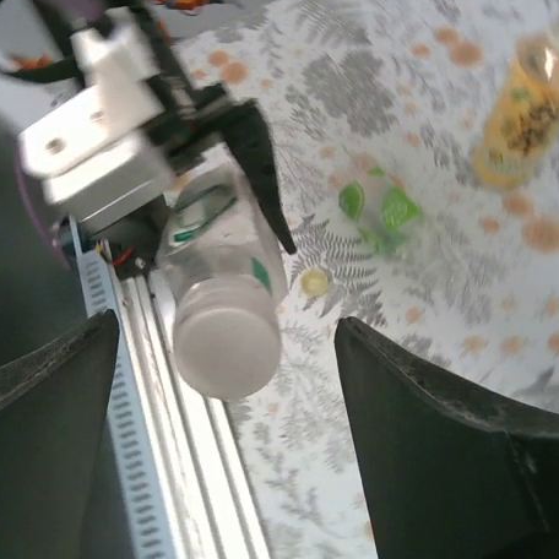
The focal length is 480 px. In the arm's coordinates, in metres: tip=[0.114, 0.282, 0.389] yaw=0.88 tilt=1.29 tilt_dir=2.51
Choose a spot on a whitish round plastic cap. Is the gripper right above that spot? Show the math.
Whitish round plastic cap: at (227, 338)
Where the gripper would land: (238, 340)
Gap right in the picture: about -0.004 m
Gap up in the picture: about 0.000 m
Picture right, in the arm's axes = (cos(yaw), sin(yaw)) = (cos(0.88), sin(0.88)) = (0.637, 0.771)
Picture up, in the arm's axes = (-sin(yaw), cos(yaw)) = (-0.771, 0.637)
Move = gap right * picture right + gap up * picture up = -0.004 * (0.637, 0.771) + 0.000 * (-0.771, 0.637) = (-0.003, -0.003) m
Goal = tip + move = (0.114, 0.282) + (-0.003, -0.003) = (0.111, 0.279) m
Distance to move = sqrt((-0.003)^2 + (-0.003)^2) = 0.004 m
Lined up (within 0.02 m)? 0.004 < 0.02, so yes
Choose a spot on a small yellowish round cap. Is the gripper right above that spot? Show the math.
Small yellowish round cap: at (313, 282)
Where the gripper would land: (238, 340)
Gap right in the picture: about 0.012 m
Gap up in the picture: about 0.158 m
Picture right, in the arm's axes = (cos(yaw), sin(yaw)) = (cos(0.88), sin(0.88)) = (0.637, 0.771)
Picture up, in the arm's axes = (-sin(yaw), cos(yaw)) = (-0.771, 0.637)
Move = gap right * picture right + gap up * picture up = 0.012 * (0.637, 0.771) + 0.158 * (-0.771, 0.637) = (-0.114, 0.110) m
Goal = tip + move = (0.114, 0.282) + (-0.114, 0.110) = (0.000, 0.392) m
Distance to move = sqrt((-0.114)^2 + 0.110^2) = 0.158 m
Lined up (within 0.02 m)? 0.158 >= 0.02, so no
